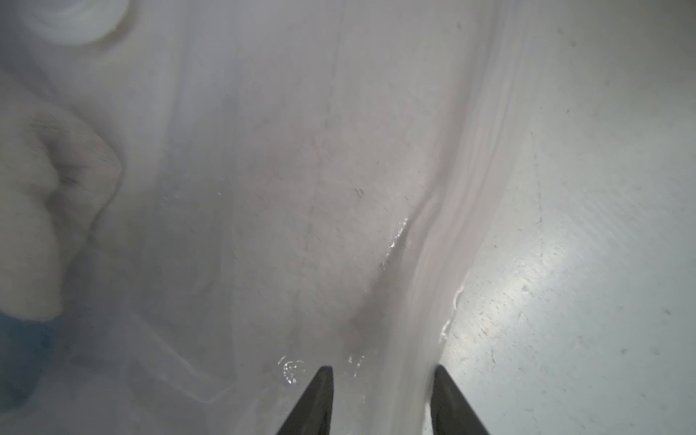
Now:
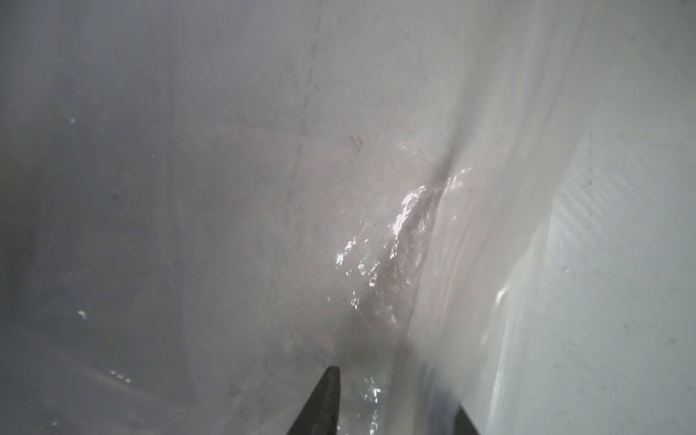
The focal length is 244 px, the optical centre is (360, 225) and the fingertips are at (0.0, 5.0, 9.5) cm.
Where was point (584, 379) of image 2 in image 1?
[546, 382]
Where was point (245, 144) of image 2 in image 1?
[278, 192]
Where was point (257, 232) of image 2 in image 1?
[287, 256]
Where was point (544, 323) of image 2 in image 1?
[508, 333]
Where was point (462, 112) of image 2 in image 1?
[436, 169]
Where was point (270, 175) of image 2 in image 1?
[295, 214]
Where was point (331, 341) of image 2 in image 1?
[338, 340]
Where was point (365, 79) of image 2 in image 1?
[365, 147]
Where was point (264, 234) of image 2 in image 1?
[291, 258]
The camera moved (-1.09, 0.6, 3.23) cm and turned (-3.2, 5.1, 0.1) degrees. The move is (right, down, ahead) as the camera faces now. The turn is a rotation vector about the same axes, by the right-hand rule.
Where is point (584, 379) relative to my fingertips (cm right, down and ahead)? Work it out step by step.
Match in image 1: (546, 382)
Lens distortion: small
With the camera's turn undone = (546, 382) rotated by (3.2, -5.1, -0.1) degrees = (509, 355)
Shift in x = 509 − 584 = -75 px
Pixels from centre = 509 − 360 = 149 px
Depth = (focal length × move right − pixels from centre × move ahead) / shift = (244 × (-1.09) − 149 × 3.23) / (-75) = (-265.96 − 481.27) / (-75) = -747.23 / (-75) = 10.0 cm
Right of the camera ≈ 9.2 cm
Down from the camera ≈ 5.9 cm
Offset = (right, down, depth) − fingertips = (9.2, 5.9, 10.0) − (0.0, 5.0, 9.5) = (9.2, 0.9, 0.5) cm
Between the fingers? no
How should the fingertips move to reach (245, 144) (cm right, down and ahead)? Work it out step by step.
Match in image 1: (278, 192)
Lens distortion: small
With the camera's turn undone = (278, 192) rotated by (3.2, -5.1, -0.1) degrees = (252, 177)
Shift in y = 177 − 144 = 33 px
Pixels from centre = 177 − 225 = -48 px
Depth = (focal length × move down − pixels from centre × move ahead) / shift = (244 × 0.6 − (-48) × 3.23) / 33 = (146.4 − (-155.04)) / 33 = 301.44 / 33 = 9.1 cm
Right of the camera = (x − centre x) × depth / focal length = (245 − 360) × 9.1 / 244 = -4.3 cm
Down from the camera = (y − centre y) × depth / focal length = (144 − 225) × 9.1 / 244 = -3.0 cm
Offset = (right, down, depth) − fingertips = (-4.3, -3.0, 9.1) − (0.0, 5.0, 9.5) = (-4.3, -8.0, -0.4) cm
Between the fingers? no
